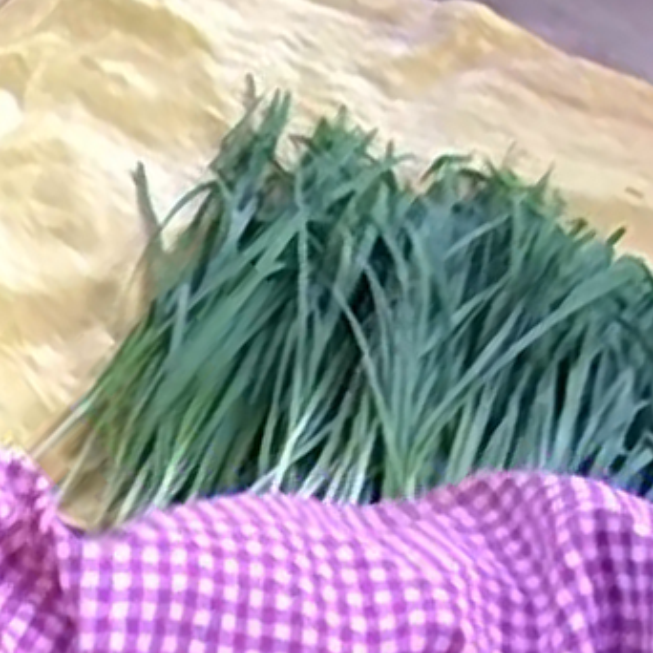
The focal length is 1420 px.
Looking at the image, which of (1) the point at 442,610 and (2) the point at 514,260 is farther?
(2) the point at 514,260

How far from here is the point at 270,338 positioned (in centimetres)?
88.0

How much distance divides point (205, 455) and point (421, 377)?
0.435 ft

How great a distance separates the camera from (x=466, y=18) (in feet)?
3.80

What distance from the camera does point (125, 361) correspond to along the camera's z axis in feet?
2.96

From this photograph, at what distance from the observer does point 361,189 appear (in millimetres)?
983

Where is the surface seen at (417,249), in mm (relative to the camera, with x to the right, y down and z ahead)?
(58, -50, 911)

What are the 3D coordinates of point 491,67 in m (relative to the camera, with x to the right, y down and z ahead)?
(0.133, -0.208, 1.138)

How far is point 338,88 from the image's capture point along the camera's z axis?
1119 mm

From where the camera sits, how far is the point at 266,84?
108.8 centimetres

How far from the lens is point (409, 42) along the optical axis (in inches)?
45.42

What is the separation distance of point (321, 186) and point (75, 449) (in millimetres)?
262

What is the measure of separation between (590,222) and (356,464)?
363 millimetres

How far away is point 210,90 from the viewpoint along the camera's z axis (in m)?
1.09

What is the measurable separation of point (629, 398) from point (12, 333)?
1.284 feet

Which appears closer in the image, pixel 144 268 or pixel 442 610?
pixel 442 610

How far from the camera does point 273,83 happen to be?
43.04 inches

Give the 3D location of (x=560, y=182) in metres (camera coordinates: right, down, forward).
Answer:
(0.175, -0.109, 1.073)

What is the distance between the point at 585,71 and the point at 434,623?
0.90 meters

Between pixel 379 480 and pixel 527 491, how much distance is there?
0.43 metres
